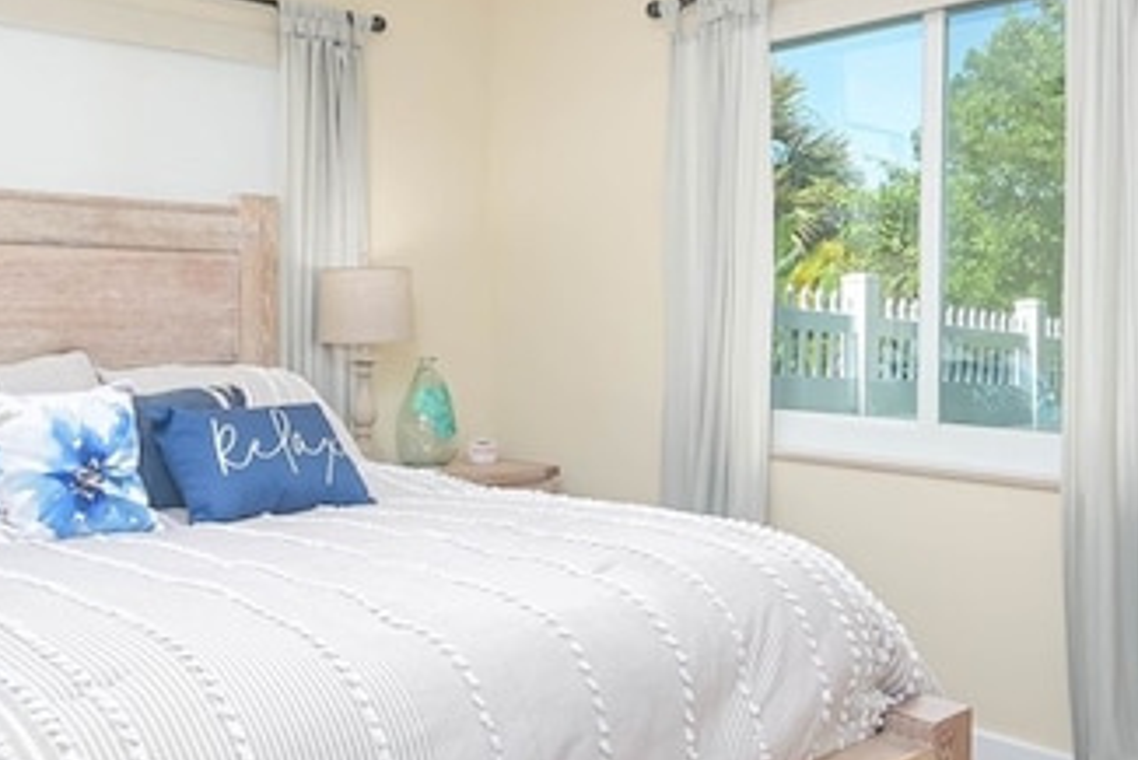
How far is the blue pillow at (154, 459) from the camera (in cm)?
272.9
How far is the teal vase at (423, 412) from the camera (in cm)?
412.1
